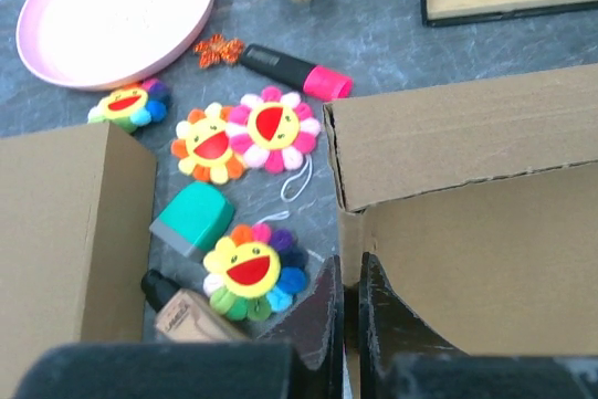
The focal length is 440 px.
**For a narrow frame that holds only half the photo, right or left, which half should go in so the part of the pink plate located at [116, 11] is included?
a) left b) right**
a)

**Trimming one side off the image so that the paper box located at [528, 208] stays in, which side goes, the left or right?
a) right b) left**
b)

**Sorting the image centre and the pink plate located at [116, 11] by x ascending, which comes first, the centre or the object?
a) the object b) the centre**
a)

